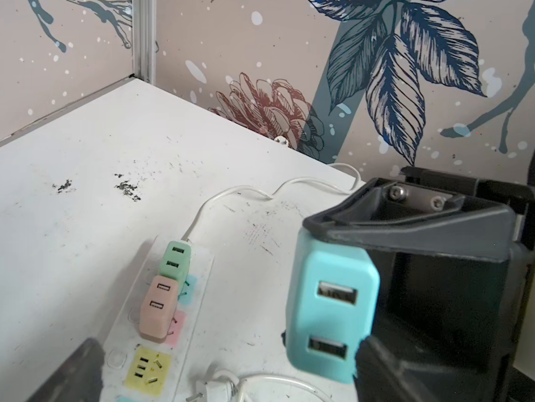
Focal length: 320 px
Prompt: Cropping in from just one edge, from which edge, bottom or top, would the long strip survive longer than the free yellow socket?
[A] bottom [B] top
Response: [A]

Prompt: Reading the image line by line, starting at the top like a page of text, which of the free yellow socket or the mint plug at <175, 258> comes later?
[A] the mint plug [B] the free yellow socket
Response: [B]

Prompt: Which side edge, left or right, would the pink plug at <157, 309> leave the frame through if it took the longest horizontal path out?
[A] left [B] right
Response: [B]

